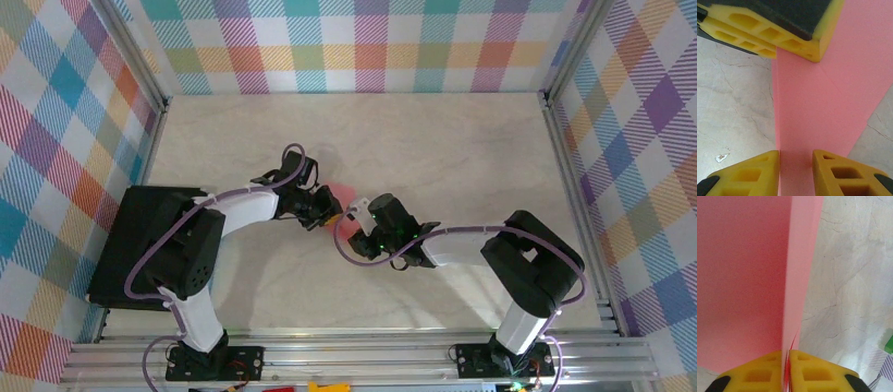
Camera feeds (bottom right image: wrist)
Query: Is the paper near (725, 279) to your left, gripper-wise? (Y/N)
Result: Y
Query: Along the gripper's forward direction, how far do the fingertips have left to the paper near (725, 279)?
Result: Close to 0.018 meters.
